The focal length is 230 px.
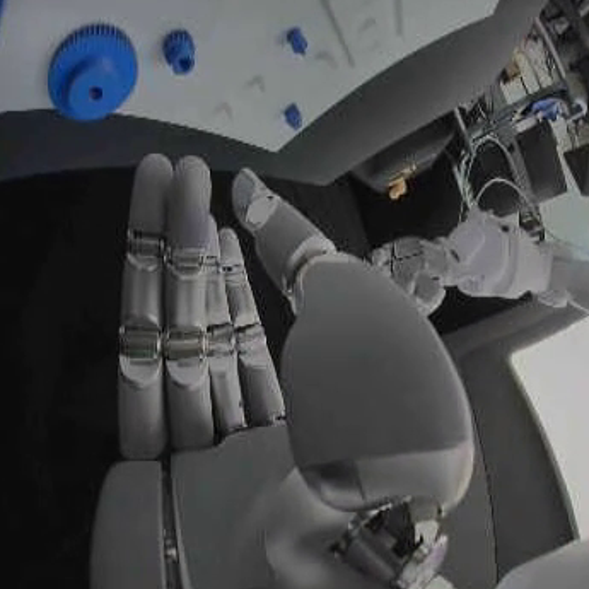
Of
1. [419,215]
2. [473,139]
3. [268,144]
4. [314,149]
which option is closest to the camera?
[268,144]

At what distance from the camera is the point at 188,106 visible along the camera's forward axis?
176 millimetres

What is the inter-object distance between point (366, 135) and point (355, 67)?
0.878 feet

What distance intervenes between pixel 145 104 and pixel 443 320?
3066 mm

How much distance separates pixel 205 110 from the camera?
193 mm

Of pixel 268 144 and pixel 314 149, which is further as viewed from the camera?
pixel 314 149

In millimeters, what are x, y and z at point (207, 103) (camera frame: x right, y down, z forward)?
(-84, -149, 186)

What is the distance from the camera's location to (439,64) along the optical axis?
26.5 cm

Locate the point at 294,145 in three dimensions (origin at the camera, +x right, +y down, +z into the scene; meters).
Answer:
(0.001, -0.210, 0.378)

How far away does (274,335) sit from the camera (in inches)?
36.86

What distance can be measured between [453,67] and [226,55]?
404 millimetres

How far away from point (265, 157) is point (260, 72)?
19.0 centimetres

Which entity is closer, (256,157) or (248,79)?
(248,79)

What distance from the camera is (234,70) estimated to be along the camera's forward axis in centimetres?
16.6

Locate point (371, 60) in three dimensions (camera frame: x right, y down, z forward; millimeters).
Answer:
(97, -231, 222)

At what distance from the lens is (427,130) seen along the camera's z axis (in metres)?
1.027

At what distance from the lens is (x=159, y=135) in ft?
0.633

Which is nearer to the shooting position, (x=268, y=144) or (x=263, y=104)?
(x=263, y=104)

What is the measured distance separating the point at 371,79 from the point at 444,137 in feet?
3.692

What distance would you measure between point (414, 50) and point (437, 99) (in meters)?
0.268

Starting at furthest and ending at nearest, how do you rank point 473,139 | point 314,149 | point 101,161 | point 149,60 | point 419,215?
point 419,215, point 473,139, point 314,149, point 101,161, point 149,60

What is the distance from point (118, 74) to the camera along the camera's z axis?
94 millimetres

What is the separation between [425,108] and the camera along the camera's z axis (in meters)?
0.429
